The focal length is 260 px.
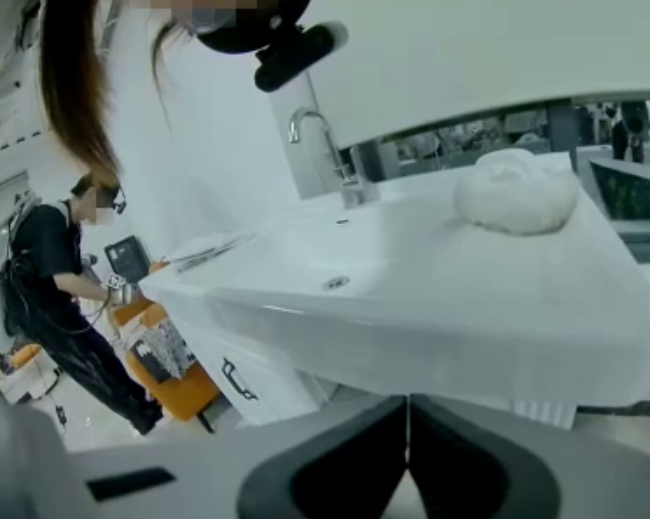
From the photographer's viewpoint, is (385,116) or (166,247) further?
(166,247)

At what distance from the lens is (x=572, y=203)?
0.189 metres

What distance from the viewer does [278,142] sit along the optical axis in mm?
852

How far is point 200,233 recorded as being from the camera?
1612 mm

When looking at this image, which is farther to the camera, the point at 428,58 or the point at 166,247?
the point at 166,247

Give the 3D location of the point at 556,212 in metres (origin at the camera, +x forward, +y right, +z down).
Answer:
(0.195, 0.228, -0.051)

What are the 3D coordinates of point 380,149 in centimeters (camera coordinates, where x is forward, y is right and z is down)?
(116.2, 23.5, -51.7)

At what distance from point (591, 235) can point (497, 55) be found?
624 millimetres

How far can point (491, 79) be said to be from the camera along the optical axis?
500 mm

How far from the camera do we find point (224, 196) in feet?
4.014

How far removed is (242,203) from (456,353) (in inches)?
45.38

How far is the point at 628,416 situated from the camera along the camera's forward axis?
393mm

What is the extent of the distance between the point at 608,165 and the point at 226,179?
1.808 m

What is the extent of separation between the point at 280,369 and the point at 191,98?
4.040 feet

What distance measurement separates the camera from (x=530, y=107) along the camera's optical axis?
1.607 feet

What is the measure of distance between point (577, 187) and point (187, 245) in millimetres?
907

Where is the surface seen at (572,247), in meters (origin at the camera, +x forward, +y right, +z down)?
(0.150, 0.195, -0.011)

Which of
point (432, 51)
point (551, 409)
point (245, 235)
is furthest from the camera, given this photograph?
point (245, 235)

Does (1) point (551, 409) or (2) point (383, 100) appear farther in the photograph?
(2) point (383, 100)

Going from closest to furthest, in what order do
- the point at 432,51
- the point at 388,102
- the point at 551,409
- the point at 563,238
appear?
1. the point at 551,409
2. the point at 563,238
3. the point at 432,51
4. the point at 388,102

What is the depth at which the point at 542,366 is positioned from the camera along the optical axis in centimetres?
8.5

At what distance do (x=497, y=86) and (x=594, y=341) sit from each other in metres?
0.719

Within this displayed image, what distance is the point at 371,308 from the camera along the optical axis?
16.3 centimetres
